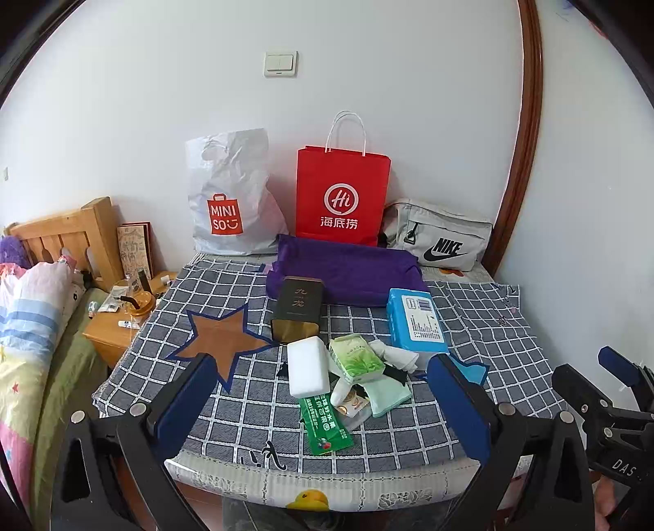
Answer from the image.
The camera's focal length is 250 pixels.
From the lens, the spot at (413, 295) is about 476 millimetres away.
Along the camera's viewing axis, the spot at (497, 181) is 665 millimetres out.
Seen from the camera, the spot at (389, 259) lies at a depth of 661 millimetres.
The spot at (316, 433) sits 296 millimetres from the camera.
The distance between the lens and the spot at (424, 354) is 371 millimetres.
